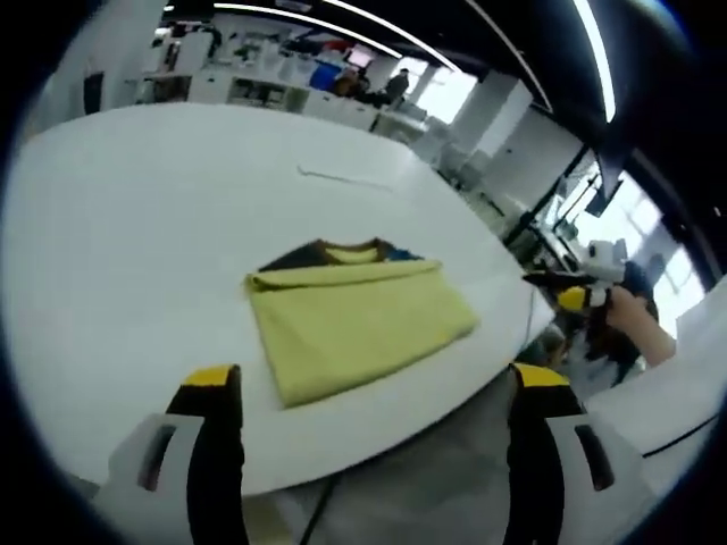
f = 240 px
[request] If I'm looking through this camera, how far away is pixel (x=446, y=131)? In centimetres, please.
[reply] It's 229.5 cm away.
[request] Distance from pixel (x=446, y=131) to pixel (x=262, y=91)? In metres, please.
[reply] The distance is about 3.472 m.
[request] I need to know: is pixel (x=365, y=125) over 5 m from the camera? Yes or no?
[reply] no
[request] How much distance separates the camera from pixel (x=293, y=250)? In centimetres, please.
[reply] I'd say 35.3 cm.
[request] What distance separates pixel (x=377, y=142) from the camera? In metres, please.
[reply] 1.059 m or so.
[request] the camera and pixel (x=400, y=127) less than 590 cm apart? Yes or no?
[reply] yes
